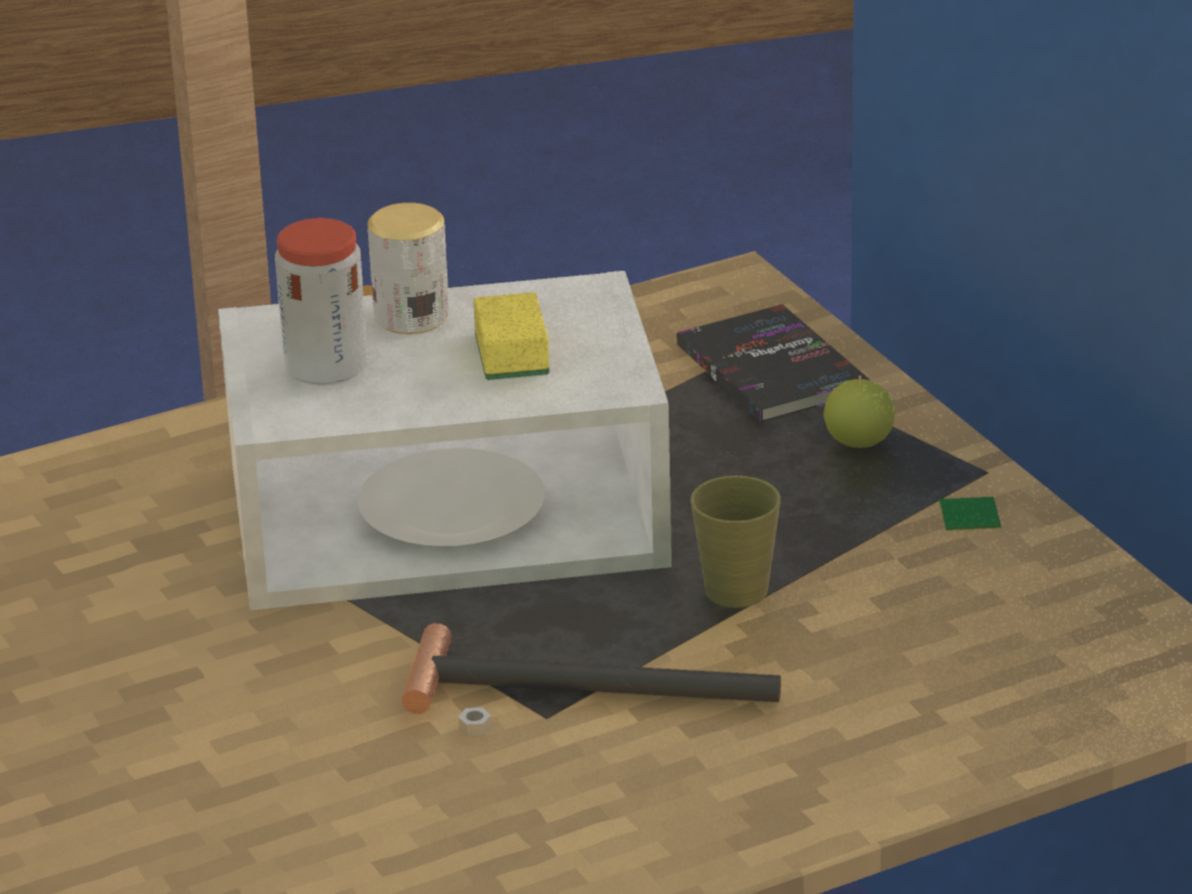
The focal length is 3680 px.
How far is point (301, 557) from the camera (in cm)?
356.2
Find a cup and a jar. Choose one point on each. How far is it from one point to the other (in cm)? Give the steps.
Cup: at (735, 537), depth ≈ 344.5 cm
Jar: at (321, 301), depth ≈ 346.5 cm
Gap across the image ≈ 44.8 cm
Depth gap = 346.5 - 344.5 = 2.0 cm
Total distance = sqrt(gap across the image^2 + depth gap^2) = sqrt(44.8^2 + 2.0^2) = 44.8 cm
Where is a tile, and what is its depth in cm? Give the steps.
Pixel: (969, 513)
Edge pixels: (941, 514), (997, 512)
Size in pixels = sqrt((997 - 941)^2 + (514 - 512)^2) = 56 px
True size ≈ 5.5 cm
Distance from the camera = focal length * true size / size in pixels = 3680 * 5.5 / 56 = 361.4 cm
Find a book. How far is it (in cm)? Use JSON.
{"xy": [769, 361], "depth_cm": 387.4}
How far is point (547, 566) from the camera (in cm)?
354.2
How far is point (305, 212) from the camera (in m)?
6.276
